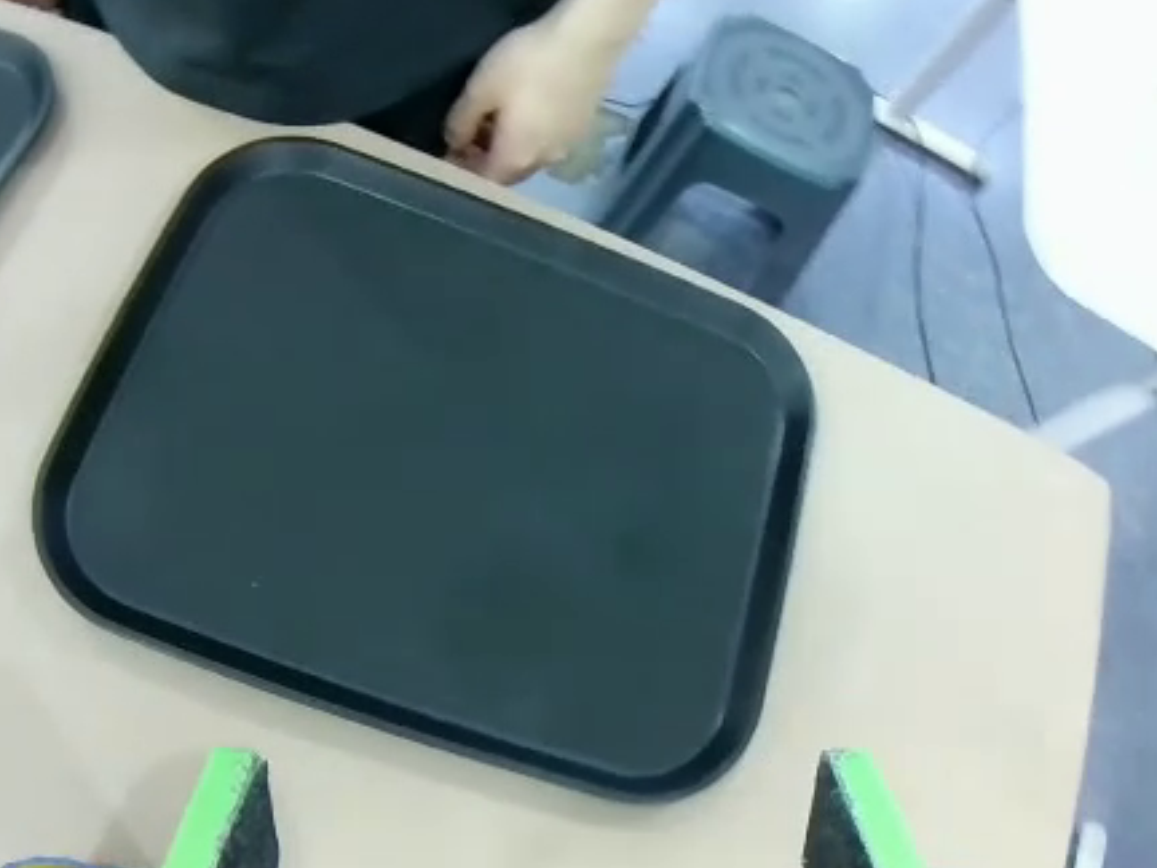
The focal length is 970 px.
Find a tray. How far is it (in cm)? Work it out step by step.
Pixel: (408, 459)
Edge pixels: (105, 342), (779, 597)
Apparent size = sqrt((779 - 105)^2 + (597 - 342)^2) = 721 px
True size ≈ 34.6 cm
Depth = focal length * true size / apparent size = 970 * 34.6 / 721 = 46.5 cm
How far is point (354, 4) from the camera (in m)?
0.46
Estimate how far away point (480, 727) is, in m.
0.42
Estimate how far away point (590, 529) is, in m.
0.46
